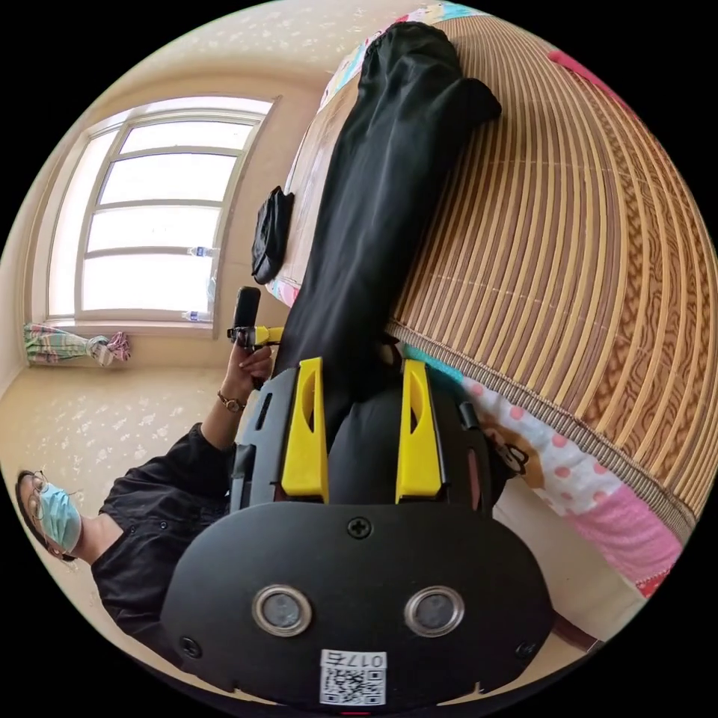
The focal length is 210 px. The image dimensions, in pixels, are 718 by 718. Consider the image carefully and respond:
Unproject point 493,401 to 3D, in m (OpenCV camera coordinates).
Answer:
(0.076, 0.019, 0.101)

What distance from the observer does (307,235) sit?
1.264 feet

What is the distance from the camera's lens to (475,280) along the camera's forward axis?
102 mm

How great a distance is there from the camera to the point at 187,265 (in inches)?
40.57

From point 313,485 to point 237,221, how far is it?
1491mm

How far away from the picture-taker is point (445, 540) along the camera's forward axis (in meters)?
0.040

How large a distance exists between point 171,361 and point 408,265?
1.637 meters

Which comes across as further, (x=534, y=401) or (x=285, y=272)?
(x=285, y=272)

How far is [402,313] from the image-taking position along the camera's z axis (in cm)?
14.8

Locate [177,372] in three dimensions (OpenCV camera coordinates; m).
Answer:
(-1.218, 0.034, 1.100)

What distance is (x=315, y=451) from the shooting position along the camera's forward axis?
7.0cm

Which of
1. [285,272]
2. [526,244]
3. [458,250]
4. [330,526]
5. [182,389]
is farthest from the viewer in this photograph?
[182,389]

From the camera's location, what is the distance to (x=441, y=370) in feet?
0.430

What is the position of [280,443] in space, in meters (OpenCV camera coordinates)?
(-0.029, 0.028, 0.072)

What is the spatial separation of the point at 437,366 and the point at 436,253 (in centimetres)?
7.6

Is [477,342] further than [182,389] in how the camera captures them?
No

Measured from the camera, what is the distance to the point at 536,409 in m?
0.076

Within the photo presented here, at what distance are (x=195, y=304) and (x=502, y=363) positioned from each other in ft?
5.488

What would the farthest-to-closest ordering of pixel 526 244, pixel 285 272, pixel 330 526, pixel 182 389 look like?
pixel 182 389
pixel 285 272
pixel 526 244
pixel 330 526

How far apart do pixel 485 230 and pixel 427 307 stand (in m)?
0.062

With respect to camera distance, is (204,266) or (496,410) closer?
(496,410)

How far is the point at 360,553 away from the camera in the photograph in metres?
0.039
